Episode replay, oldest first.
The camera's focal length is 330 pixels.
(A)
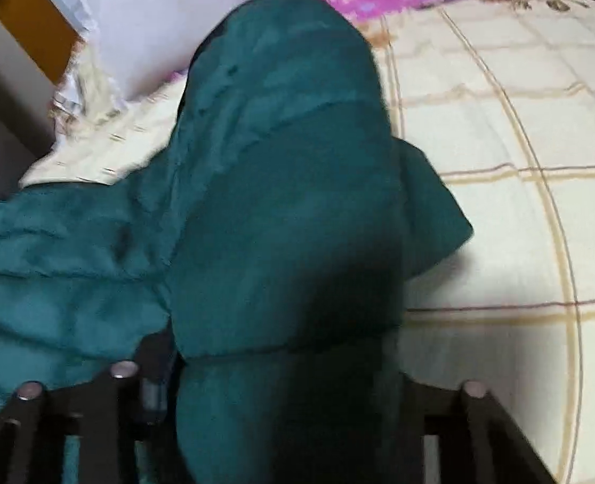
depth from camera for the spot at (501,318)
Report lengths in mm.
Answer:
It's 142 millimeters away.
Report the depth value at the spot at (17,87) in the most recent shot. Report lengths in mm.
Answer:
That's 1060 millimeters.
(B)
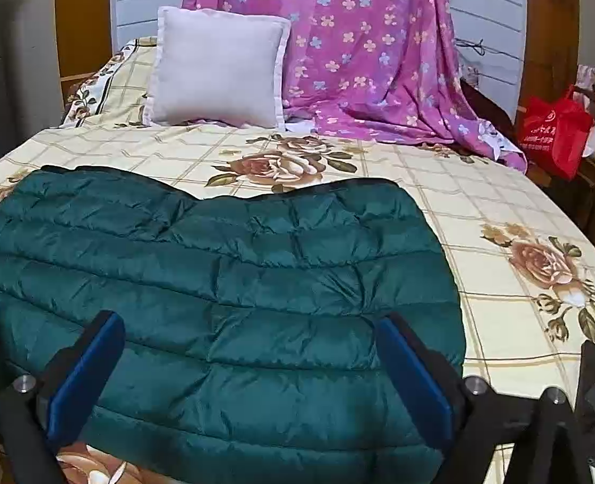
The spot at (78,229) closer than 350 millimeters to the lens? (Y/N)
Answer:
Y
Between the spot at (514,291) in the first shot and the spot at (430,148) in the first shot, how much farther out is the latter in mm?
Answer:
By about 77 millimeters.
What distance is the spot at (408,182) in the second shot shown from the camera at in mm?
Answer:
600 millimeters or so.
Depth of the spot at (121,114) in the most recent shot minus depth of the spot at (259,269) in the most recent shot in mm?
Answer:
It's 649 millimeters farther away.
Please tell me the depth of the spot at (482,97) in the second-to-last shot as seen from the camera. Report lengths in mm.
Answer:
It's roughly 230 millimeters from the lens.
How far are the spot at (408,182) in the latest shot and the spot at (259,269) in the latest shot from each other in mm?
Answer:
My estimate is 463 millimeters.
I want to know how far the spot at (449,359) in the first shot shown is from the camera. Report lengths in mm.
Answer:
It's about 143 millimeters away.
